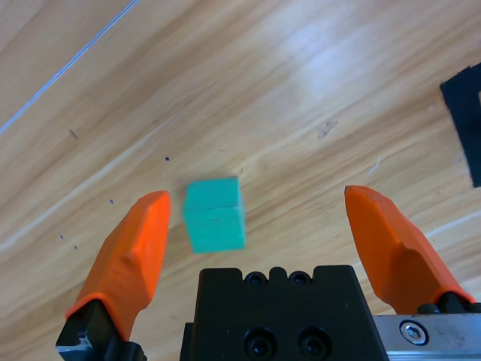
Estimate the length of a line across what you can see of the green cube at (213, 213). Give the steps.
True size ≈ 5.5 cm
Opposite edges: (210, 180), (217, 250)
Size in pixels = √((217 - 210)² + (250 - 180)²) = 70 px
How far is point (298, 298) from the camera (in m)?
0.068
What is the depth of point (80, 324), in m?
0.075
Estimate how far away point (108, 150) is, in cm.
22.6
